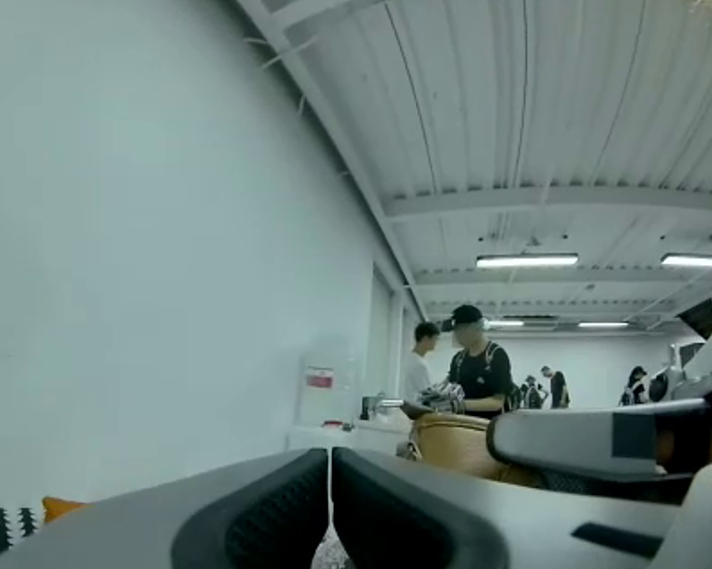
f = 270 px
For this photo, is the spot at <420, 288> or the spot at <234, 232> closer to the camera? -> spot at <234, 232>
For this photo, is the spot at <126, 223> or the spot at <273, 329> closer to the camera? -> spot at <126, 223>
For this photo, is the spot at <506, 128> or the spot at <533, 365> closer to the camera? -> spot at <506, 128>
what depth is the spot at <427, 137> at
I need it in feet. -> 6.4
